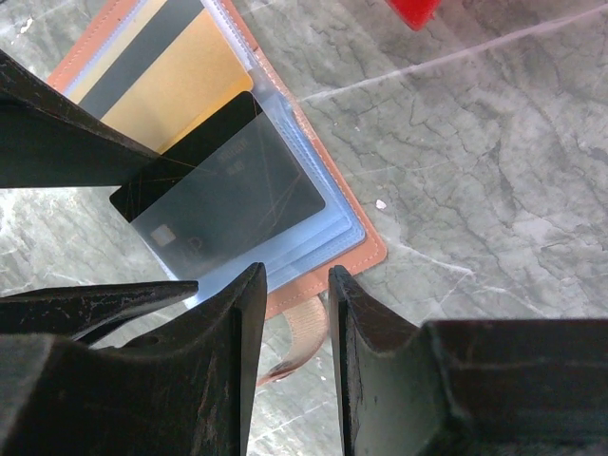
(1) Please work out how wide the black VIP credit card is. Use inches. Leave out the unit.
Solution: 2.2
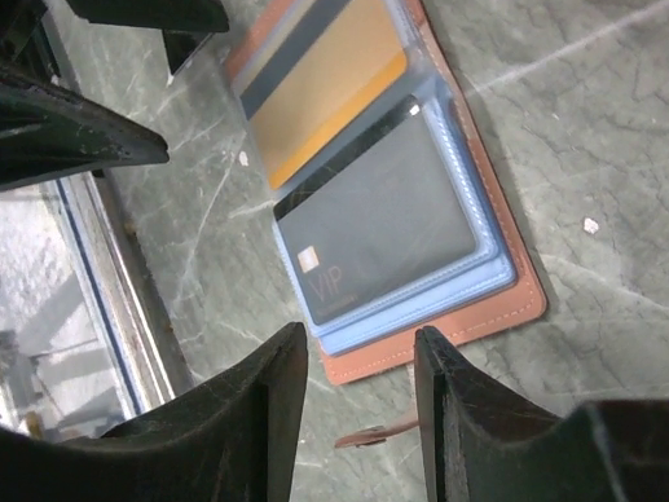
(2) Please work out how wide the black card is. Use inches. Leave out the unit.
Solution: 2.1
